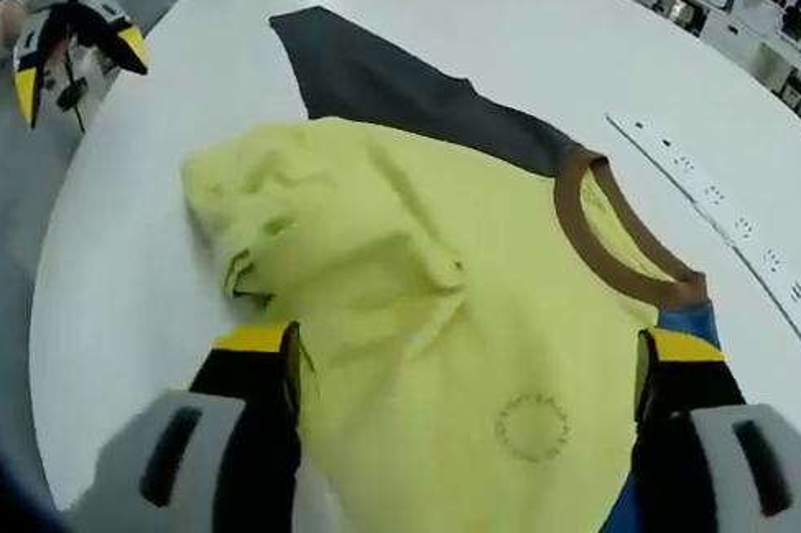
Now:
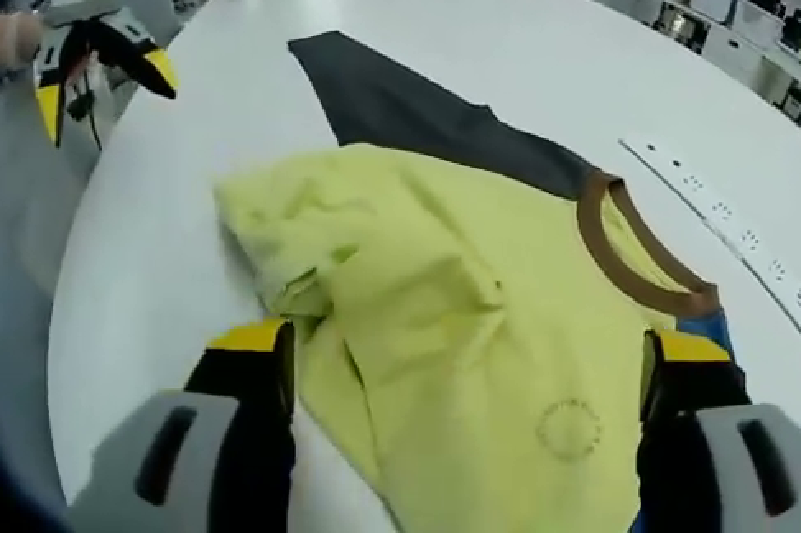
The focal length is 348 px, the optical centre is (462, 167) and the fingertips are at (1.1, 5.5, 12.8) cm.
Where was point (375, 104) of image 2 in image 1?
[352, 78]
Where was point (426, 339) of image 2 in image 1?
[376, 323]
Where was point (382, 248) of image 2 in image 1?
[328, 223]
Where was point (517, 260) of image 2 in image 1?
[486, 241]
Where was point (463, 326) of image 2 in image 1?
[416, 310]
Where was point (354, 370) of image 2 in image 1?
[304, 353]
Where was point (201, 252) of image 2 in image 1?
[172, 235]
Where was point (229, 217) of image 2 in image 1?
[190, 192]
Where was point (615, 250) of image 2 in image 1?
[595, 233]
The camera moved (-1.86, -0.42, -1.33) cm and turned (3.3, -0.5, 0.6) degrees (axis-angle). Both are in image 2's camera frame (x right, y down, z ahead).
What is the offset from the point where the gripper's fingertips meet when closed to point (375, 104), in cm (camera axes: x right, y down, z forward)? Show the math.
In image 1: (352, 78)
Lens distortion: too large to triangulate
Depth by eye ≈ 33.5 cm
Right of the camera ≈ -8.6 cm
Down from the camera ≈ -6.3 cm
From the fingertips = (right, down, depth) - fingertips = (-8.6, -6.3, 33.5) - (1.1, 5.5, 12.8) = (-9.7, -11.8, 20.7) cm
If I closed now, would that point be between the fingertips? no
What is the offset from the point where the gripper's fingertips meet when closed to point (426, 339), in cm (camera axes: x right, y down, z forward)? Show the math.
In image 1: (376, 323)
Lens distortion: too large to triangulate
Depth by eye ≈ 15.7 cm
Right of the camera ≈ -1.8 cm
Down from the camera ≈ 8.5 cm
From the fingertips = (right, down, depth) - fingertips = (-1.8, 8.5, 15.7) - (1.1, 5.5, 12.8) = (-2.9, 3.0, 2.9) cm
If I closed now, would that point be between the fingertips? no
